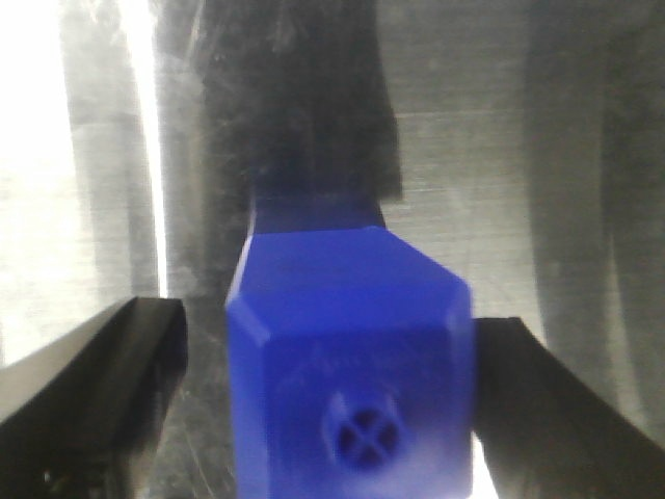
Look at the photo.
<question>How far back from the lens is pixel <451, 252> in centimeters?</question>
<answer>16.1 cm from the camera.</answer>
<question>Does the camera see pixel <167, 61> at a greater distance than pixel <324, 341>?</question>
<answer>yes</answer>
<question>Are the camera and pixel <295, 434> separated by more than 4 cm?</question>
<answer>yes</answer>
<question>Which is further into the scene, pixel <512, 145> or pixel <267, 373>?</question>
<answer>I think pixel <512, 145>.</answer>
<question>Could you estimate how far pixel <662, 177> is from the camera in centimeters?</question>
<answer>Maybe 15.6 cm.</answer>
